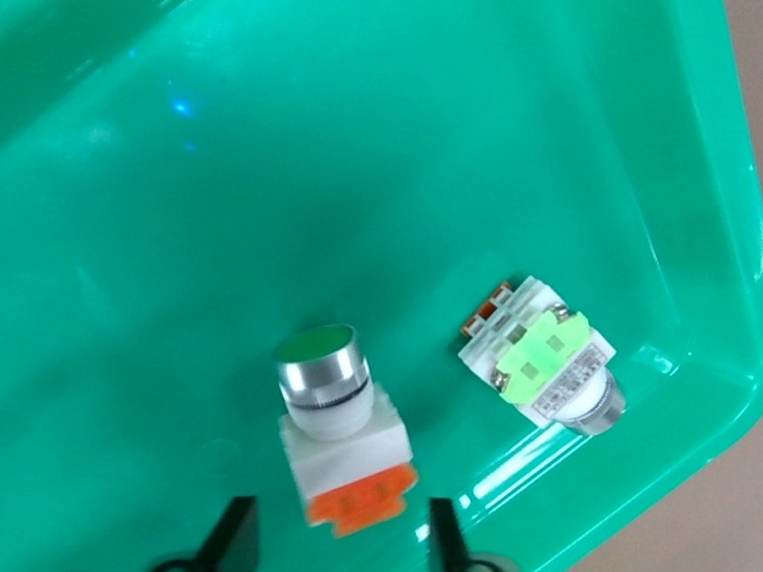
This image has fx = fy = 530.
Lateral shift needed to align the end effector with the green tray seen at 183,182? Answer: 1.6 in to the left
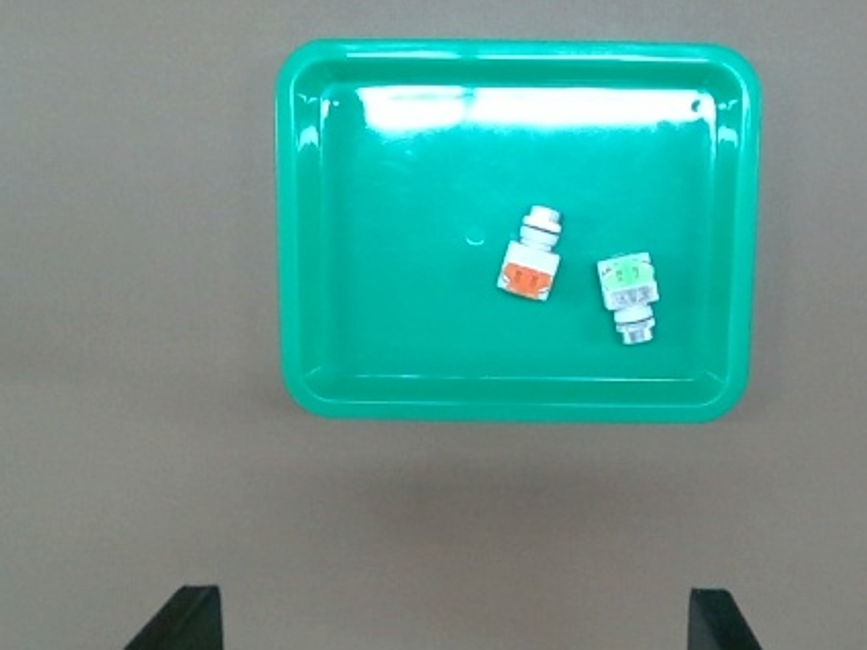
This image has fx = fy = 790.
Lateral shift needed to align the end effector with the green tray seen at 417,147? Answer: 2.2 in to the left
